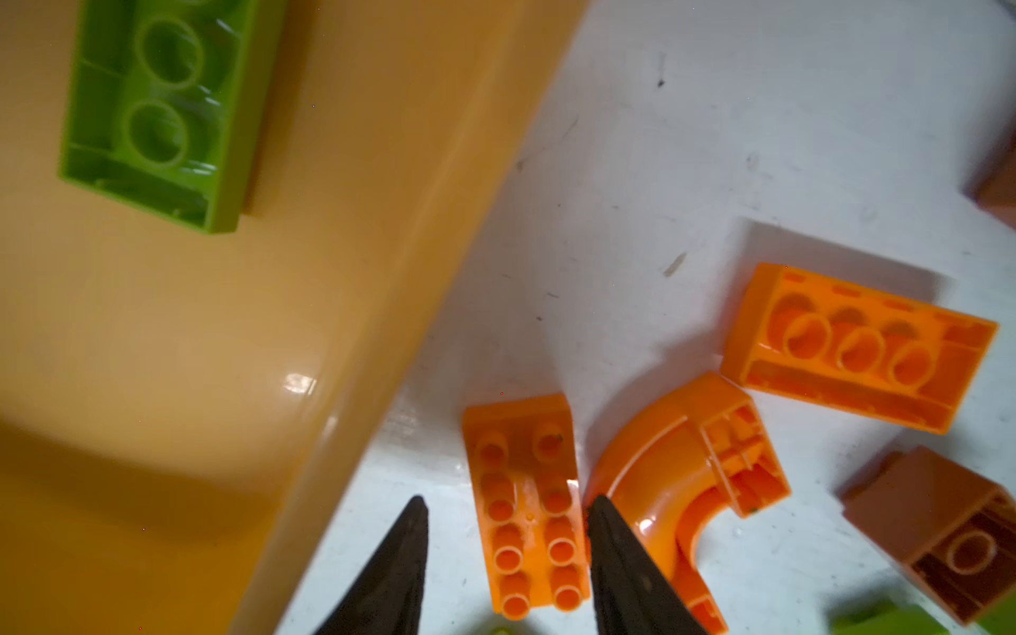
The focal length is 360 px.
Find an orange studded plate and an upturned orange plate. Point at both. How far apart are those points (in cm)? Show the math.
Orange studded plate: pixel (523, 511), depth ≈ 10.5 cm
Upturned orange plate: pixel (858, 352), depth ≈ 10.1 cm
Difference across the image ≈ 10.4 cm
Depth difference = 10.5 − 10.1 = 0.4 cm
Straight-line distance = √(difference across the image² + depth difference²) = √(10.4² + 0.4²) = 10.4 cm
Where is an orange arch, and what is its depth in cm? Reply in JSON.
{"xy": [654, 467], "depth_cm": 10.4}
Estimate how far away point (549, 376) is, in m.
0.109
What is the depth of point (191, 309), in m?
0.099
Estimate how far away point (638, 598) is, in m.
0.063
